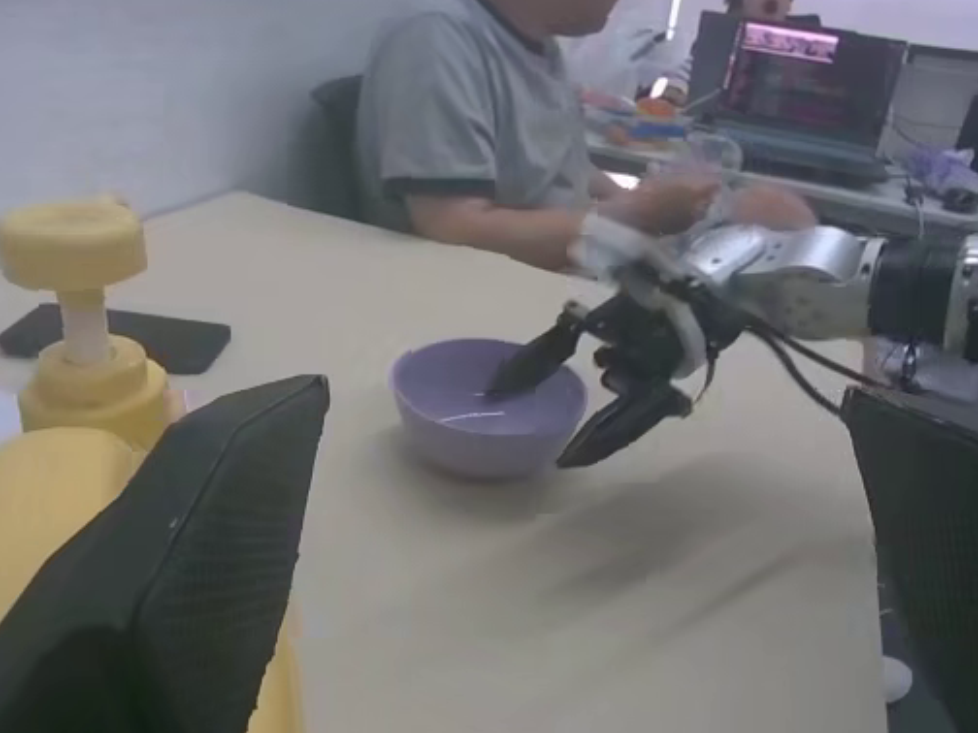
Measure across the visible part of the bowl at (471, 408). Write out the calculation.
True size ≈ 12.0 cm
Edges: (396, 408), (586, 408)
Size in pixels = 586 - 396 = 190 px
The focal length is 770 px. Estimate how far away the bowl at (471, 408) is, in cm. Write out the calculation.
Distance from the camera = focal length * true size / size in pixels = 770 * 12.0 / 190 = 48.6 cm
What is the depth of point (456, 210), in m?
0.933
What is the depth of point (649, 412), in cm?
43.2
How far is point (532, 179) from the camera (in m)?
0.983
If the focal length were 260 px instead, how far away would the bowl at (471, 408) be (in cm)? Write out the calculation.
Distance from the camera = focal length * true size / size in pixels = 260 * 12.0 / 190 = 16.4 cm
